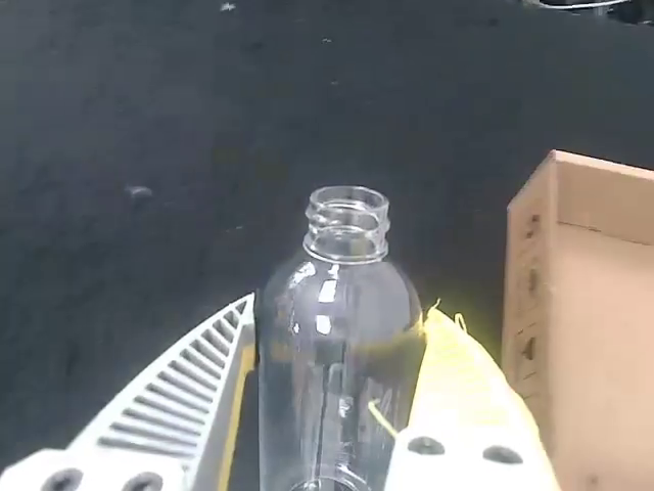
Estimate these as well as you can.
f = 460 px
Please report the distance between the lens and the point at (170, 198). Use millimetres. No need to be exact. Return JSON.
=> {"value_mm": 268}
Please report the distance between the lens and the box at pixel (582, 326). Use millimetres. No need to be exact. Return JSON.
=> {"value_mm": 241}
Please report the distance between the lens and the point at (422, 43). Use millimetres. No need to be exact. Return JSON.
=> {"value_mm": 333}
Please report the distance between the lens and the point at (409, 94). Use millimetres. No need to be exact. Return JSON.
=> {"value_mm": 311}
